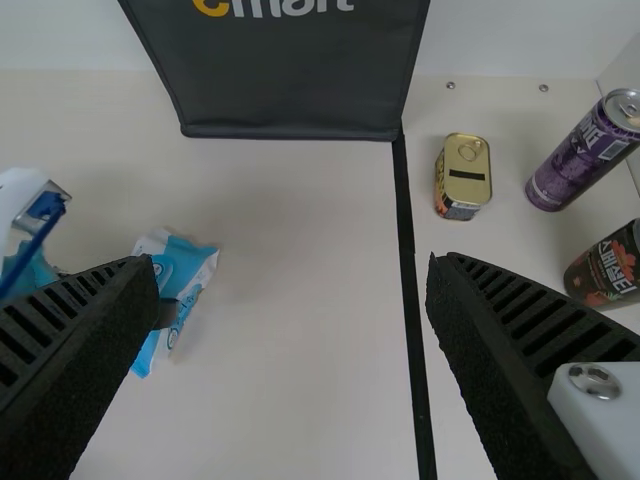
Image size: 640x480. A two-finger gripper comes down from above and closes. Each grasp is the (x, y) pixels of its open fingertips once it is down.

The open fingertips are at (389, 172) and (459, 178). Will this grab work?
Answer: No

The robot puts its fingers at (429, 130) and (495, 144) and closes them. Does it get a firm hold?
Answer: No

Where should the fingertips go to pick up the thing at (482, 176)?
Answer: [[423, 180], [494, 188]]

